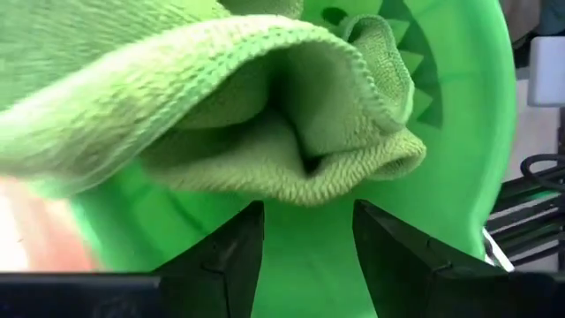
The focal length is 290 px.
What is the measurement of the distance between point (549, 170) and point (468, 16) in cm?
31.7

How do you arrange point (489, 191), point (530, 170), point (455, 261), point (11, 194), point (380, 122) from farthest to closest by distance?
point (530, 170) → point (11, 194) → point (489, 191) → point (380, 122) → point (455, 261)

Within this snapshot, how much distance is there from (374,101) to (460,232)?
7.4 centimetres

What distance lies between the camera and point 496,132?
0.383ft

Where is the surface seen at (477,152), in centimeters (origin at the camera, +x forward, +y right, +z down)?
(12.2, 8.3, -0.4)

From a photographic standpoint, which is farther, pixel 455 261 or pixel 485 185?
pixel 485 185

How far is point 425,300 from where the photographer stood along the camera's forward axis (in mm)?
62

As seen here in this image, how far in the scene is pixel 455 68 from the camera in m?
0.123

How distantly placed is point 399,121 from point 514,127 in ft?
0.209

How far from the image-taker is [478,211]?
0.117 m

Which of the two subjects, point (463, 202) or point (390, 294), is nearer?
point (390, 294)

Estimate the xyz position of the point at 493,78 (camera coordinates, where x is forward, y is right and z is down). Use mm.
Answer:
(114, 84, -34)

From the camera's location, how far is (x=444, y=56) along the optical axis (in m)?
0.125

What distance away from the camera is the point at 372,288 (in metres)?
0.089

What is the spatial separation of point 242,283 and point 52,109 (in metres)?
0.057

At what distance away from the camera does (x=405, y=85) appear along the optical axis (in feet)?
0.341

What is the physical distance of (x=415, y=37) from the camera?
0.133m

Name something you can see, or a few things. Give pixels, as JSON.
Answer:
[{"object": "green cloth", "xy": [264, 115]}]
